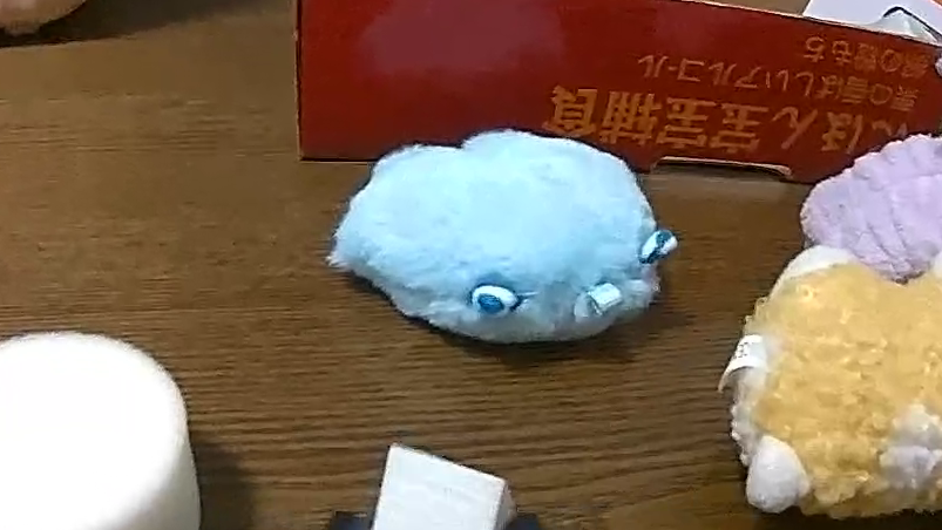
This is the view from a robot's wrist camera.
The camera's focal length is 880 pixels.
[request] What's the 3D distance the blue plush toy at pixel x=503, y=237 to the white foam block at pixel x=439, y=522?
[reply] 9.4 centimetres.
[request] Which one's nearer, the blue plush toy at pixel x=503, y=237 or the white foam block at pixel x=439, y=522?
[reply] The white foam block.
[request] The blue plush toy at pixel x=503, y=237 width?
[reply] 8.3 centimetres.
